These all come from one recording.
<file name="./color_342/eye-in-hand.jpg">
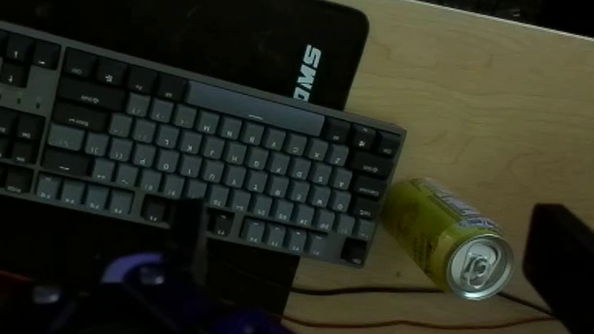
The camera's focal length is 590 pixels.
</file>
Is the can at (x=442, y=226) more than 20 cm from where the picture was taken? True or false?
true
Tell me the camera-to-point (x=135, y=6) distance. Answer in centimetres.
around 47 cm
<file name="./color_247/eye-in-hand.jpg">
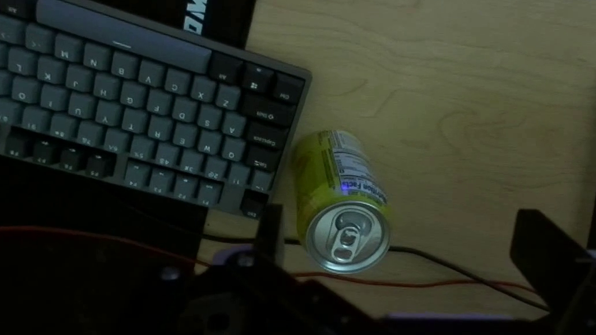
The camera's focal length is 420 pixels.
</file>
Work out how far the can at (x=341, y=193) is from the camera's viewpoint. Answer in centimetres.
around 27 cm
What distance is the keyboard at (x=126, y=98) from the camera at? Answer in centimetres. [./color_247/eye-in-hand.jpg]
around 33 cm
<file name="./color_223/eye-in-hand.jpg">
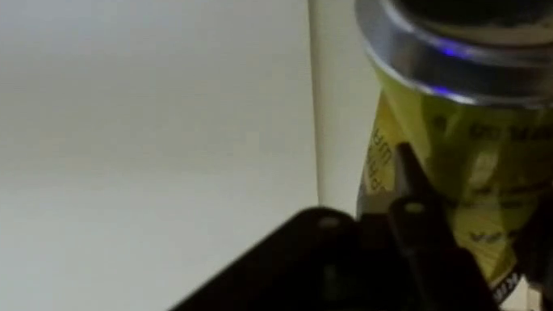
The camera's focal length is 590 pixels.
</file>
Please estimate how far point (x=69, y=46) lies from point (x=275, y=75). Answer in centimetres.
around 22 cm
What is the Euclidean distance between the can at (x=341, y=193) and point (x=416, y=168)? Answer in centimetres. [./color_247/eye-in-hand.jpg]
around 14 cm
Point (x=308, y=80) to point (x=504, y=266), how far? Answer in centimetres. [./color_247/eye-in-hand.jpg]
around 28 cm
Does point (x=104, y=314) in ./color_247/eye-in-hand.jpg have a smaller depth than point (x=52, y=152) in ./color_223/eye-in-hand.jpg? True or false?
true
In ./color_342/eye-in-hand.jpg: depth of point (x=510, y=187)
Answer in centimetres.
around 59 cm
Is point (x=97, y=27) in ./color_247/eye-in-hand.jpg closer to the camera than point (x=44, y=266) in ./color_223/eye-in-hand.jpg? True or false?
true
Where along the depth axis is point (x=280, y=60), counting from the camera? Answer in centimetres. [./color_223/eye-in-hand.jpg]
around 70 cm
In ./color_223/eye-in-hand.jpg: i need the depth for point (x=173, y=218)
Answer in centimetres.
around 74 cm
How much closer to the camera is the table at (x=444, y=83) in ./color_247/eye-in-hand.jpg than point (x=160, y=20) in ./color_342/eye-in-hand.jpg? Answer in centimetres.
12 cm
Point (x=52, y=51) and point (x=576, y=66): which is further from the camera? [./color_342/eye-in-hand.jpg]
point (x=576, y=66)
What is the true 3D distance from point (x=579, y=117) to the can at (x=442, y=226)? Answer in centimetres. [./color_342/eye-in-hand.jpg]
around 21 cm
